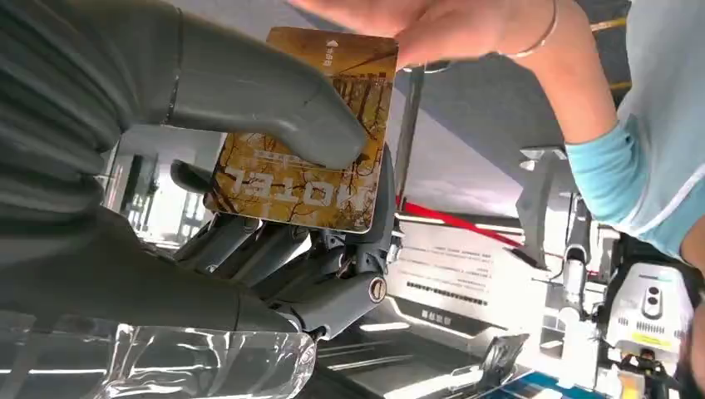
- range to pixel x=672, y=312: 1.370 metres
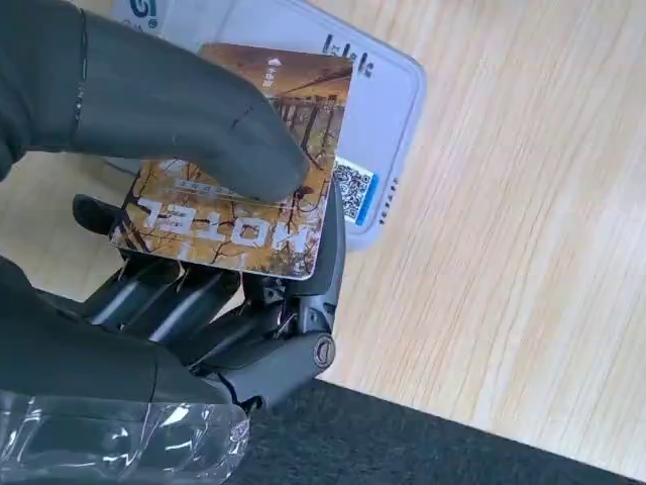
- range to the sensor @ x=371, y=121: 0.178 metres
